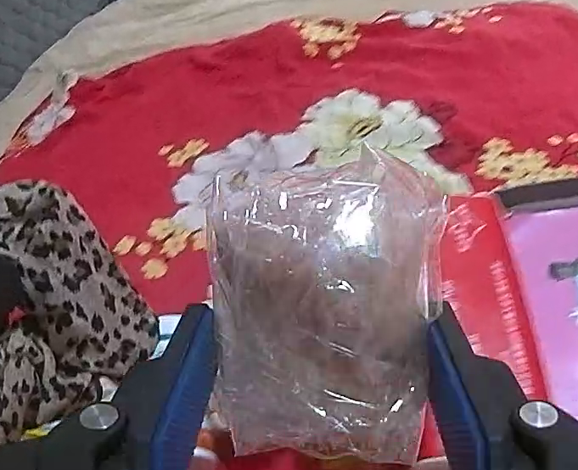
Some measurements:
Question: distance camera pixel (61, 158)
Measure in cm. Answer in JSON.
Answer: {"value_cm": 64.5}

Question: What's the depth to the red floral blanket @ (242, 114) in cm? Answer in JSON.
Answer: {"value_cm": 62.2}

Question: Now find how far the red floral blanket @ (242, 114) is from pixel (195, 281). Measure in cm. Answer in JSON.
Answer: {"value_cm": 26.6}

